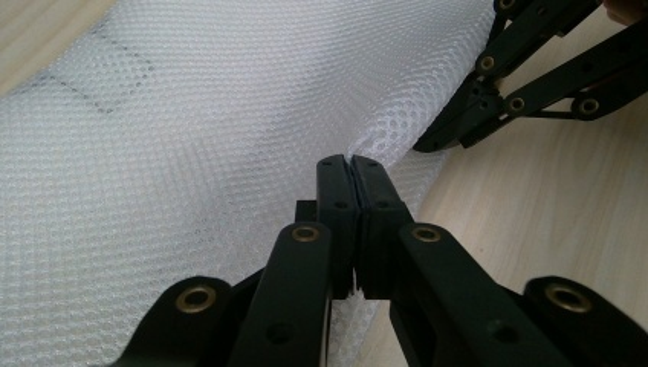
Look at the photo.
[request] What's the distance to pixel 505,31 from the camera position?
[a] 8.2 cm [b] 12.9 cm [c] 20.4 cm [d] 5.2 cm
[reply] b
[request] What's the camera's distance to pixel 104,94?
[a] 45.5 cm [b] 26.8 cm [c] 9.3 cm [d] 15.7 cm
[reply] d
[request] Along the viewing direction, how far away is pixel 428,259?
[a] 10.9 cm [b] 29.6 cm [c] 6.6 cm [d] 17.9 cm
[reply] c
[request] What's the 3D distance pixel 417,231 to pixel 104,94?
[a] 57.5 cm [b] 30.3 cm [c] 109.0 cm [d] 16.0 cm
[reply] d
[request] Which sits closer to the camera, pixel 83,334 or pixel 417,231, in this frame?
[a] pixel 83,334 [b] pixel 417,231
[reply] b
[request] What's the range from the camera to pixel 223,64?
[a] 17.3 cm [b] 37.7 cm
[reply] a
